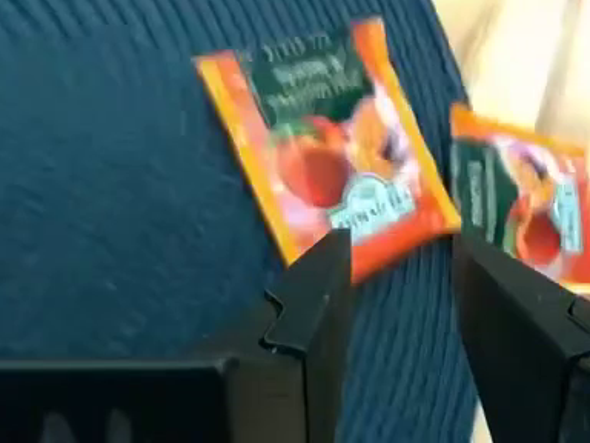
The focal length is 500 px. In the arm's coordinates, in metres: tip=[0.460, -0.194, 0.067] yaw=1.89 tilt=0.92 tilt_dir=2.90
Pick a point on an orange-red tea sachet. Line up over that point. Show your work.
Orange-red tea sachet: pixel (328, 157)
Where the gripper would land: (312, 284)
Offset right in the picture ≈ 0.000 m
Offset up in the picture ≈ 0.039 m
Picture right, in the arm's axes = (cos(yaw), sin(yaw)) = (cos(1.89), sin(1.89)) = (-0.314, 0.949)
Picture up, in the arm's axes = (-sin(yaw), cos(yaw)) = (-0.949, -0.314)
Move = offset right * picture right + offset up * picture up = 0.000 * (-0.314, 0.949) + 0.039 * (-0.949, -0.314) = (-0.037, -0.012) m
Target = tip + move = (0.460, -0.194) + (-0.037, -0.012) = (0.423, -0.206) m
Distance to move = sqrt((-0.037)^2 + (-0.012)^2) = 0.039 m
Lined up already (within 0.02 m)? 0.039 >= 0.02, so no
